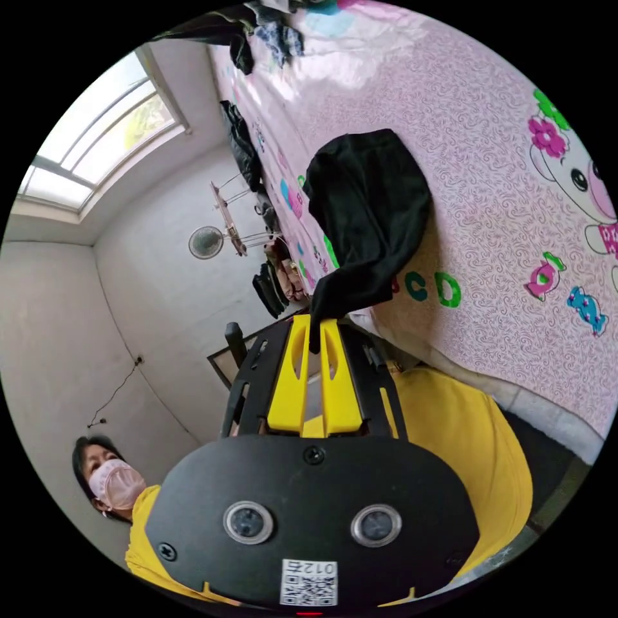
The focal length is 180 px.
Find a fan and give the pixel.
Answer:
(205, 243)

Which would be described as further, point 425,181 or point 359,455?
point 425,181

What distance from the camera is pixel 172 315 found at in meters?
2.04

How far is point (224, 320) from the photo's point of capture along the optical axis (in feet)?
7.24

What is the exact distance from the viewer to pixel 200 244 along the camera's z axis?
1153 mm

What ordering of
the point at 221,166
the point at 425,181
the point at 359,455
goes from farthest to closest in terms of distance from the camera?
the point at 221,166, the point at 425,181, the point at 359,455

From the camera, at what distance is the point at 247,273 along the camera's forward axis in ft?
7.01

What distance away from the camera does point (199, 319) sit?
214.2cm

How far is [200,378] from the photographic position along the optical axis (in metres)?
2.30

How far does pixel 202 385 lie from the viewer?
2.33 meters

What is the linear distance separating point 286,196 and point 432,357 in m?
0.88

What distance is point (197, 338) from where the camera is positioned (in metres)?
2.19

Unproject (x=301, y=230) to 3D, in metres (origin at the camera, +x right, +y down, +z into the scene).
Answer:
(-0.046, -0.414, 0.818)

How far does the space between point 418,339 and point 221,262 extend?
2299mm

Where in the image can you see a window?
(96, 141)

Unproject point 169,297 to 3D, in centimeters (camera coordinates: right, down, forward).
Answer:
(-190.3, -24.9, 198.8)

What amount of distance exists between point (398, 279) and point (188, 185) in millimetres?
2863

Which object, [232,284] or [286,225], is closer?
[286,225]

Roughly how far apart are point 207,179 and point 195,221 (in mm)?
622
